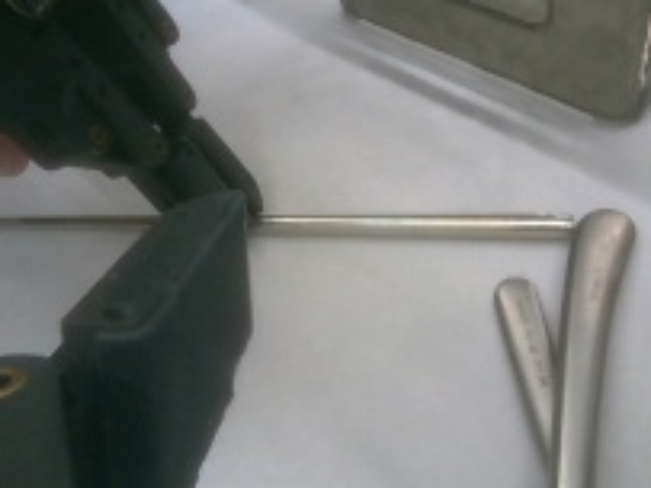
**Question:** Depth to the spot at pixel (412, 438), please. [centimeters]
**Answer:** Looks like 19.2 centimeters.

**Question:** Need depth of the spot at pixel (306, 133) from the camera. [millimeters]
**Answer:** 275 millimeters, roughly.

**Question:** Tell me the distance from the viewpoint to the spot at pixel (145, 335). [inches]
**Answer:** 2.7 inches.

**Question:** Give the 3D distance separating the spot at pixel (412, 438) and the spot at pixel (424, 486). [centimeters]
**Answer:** Around 1.3 centimeters.

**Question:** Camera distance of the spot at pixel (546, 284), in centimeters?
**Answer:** It's roughly 21.2 centimeters from the lens.

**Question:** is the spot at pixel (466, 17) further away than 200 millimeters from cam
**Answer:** yes

